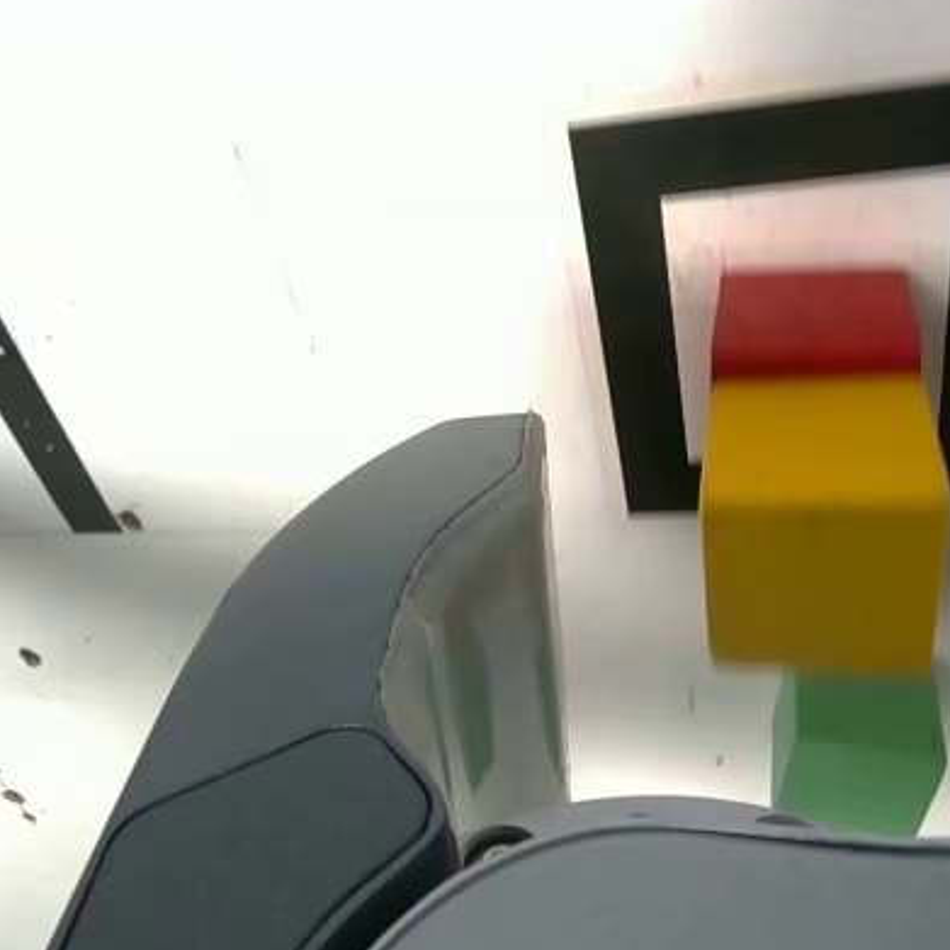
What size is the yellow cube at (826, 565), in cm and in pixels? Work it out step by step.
True size ≈ 5.5 cm
Edge pixels: (826, 380), (826, 671)
Size in the image = 671 − 380 = 291 px
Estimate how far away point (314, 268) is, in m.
0.237
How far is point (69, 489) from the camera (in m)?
0.306
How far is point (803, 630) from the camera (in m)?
0.173
